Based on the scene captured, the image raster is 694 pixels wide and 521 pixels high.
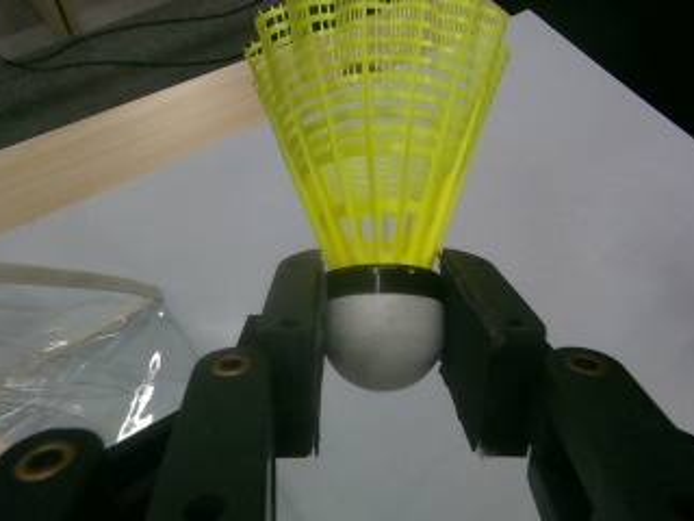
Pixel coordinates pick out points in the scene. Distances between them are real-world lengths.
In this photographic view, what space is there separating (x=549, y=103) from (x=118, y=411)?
1.657 ft

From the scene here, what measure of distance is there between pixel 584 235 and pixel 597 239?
0.012 metres

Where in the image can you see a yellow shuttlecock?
(380, 120)

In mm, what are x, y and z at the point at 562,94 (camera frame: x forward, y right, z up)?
(525, 239, 184)

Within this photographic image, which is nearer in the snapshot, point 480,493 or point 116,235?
point 480,493

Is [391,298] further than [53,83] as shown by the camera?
No

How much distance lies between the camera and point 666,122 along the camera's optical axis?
1.727 ft

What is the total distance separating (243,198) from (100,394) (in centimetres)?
18.3

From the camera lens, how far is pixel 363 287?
93 millimetres

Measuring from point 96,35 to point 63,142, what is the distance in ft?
4.114

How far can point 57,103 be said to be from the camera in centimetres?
126.7

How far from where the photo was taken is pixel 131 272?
1.149 feet

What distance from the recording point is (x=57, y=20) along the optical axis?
1.352 meters

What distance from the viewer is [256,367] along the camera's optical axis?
70mm

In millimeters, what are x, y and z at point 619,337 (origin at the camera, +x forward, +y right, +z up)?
(390, 224, -63)

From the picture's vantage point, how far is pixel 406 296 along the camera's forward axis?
0.304 ft

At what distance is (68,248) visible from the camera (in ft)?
1.150

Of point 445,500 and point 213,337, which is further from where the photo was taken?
point 213,337
